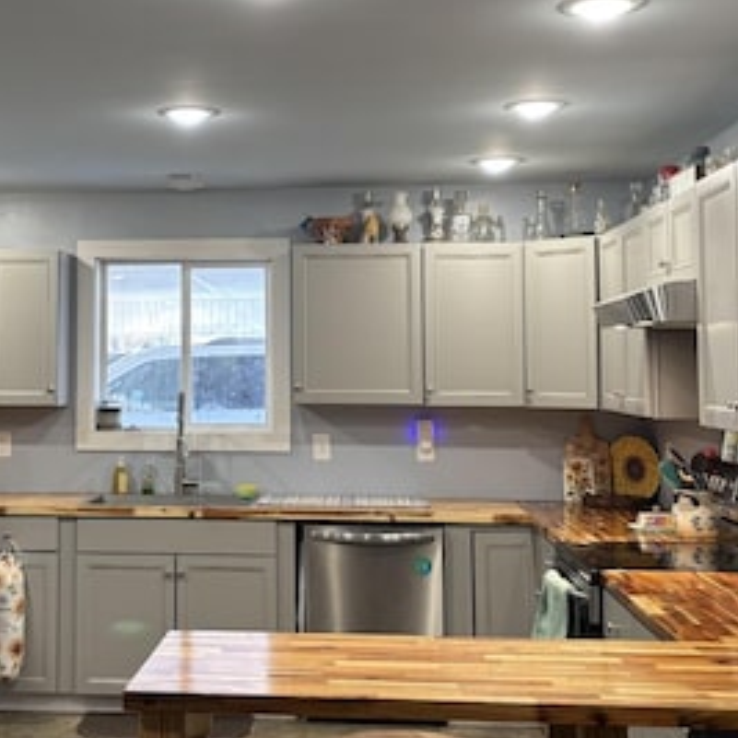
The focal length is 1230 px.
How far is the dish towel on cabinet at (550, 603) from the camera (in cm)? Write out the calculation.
Edge pixels: (556, 568), (545, 638)
Physical size: about 22.9 cm
Size in pixels = sqrt((556 - 545)^2 + (638 - 568)^2) = 71 px
Distance = focal length * physical size / size in pixels = 1230 * 22.9 / 71 = 396.7 cm
